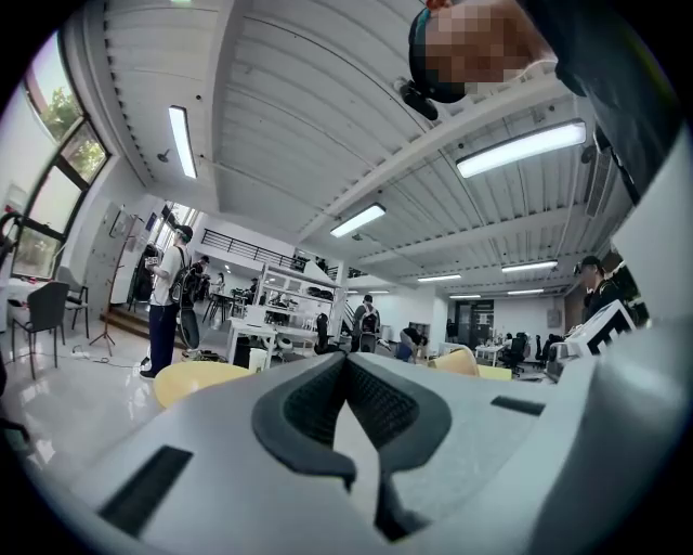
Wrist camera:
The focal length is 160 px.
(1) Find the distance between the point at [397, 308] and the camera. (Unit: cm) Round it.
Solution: Its depth is about 562cm.
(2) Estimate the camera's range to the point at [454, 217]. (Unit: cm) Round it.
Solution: Its depth is about 230cm.
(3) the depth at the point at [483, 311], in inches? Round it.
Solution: The point at [483, 311] sits about 196in away.
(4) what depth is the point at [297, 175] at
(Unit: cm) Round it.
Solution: Somewhere near 204cm.
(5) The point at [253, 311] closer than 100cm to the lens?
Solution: no
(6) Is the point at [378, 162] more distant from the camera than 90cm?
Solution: yes
